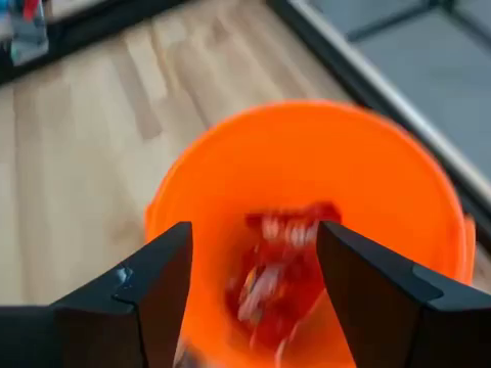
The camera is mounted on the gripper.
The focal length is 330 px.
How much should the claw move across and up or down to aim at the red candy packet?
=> right: 2.0 centimetres, then down: 9.6 centimetres
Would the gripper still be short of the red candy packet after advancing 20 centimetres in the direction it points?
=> no
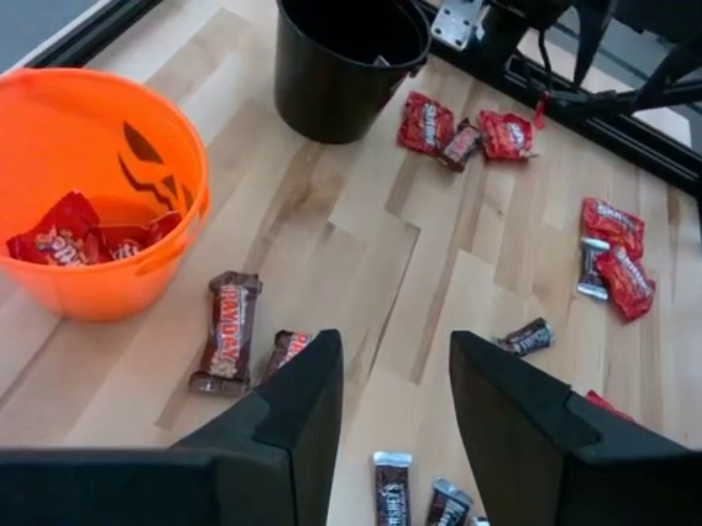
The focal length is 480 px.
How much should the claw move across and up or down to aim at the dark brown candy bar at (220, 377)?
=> left: 10.7 centimetres, then down: 13.3 centimetres
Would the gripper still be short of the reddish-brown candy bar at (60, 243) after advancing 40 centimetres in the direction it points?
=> no
